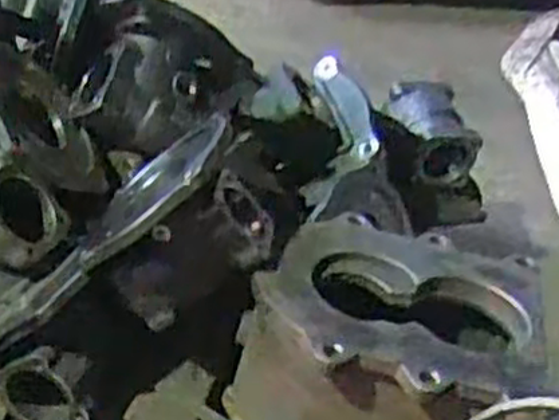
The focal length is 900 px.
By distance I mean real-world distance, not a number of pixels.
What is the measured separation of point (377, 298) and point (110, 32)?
1.074 ft

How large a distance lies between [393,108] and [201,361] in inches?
16.96

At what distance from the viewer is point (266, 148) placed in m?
0.924

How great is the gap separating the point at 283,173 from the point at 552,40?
932 millimetres

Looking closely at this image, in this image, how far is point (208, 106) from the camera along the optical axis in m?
0.877

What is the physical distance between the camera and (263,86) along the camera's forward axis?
93.2 centimetres

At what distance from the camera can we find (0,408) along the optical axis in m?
0.761

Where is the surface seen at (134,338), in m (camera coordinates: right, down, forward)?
(-0.129, 0.115, 0.801)

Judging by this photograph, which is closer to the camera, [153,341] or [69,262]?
[69,262]

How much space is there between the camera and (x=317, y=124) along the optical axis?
964mm

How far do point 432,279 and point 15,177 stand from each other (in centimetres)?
35.6

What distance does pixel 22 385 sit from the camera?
2.504 ft

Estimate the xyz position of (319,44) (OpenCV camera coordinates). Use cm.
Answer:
(5.9, -29.0, 171.6)

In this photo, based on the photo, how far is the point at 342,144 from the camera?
3.205 feet

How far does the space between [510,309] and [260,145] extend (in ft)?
0.913

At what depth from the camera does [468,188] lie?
1.144 metres

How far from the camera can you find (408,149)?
3.560 feet

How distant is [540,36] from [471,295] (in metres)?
1.059

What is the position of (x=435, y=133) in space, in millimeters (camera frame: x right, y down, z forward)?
(165, -82, 1105)
